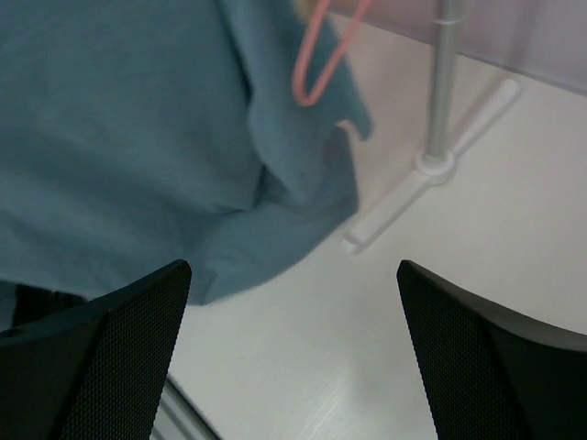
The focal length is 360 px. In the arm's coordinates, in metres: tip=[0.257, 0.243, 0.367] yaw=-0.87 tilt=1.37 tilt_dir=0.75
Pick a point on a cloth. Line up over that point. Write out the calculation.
Cloth: pixel (160, 144)
Going straight down, the gripper lands at: (366, 357)
Offset right in the picture ≈ -0.159 m
Offset up in the picture ≈ 0.170 m
Picture right, in the arm's axes = (cos(yaw), sin(yaw)) = (cos(-0.87), sin(-0.87)) = (0.645, -0.764)
Picture up, in the arm's axes = (-sin(yaw), cos(yaw)) = (0.764, 0.645)
Move = offset right * picture right + offset up * picture up = -0.159 * (0.645, -0.764) + 0.170 * (0.764, 0.645) = (0.027, 0.231) m
Target = tip + move = (0.257, 0.243) + (0.027, 0.231) = (0.284, 0.474) m
Length of the move = sqrt(0.027^2 + 0.231^2) = 0.233 m
Lined up already (within 0.02 m)? 0.233 >= 0.02, so no
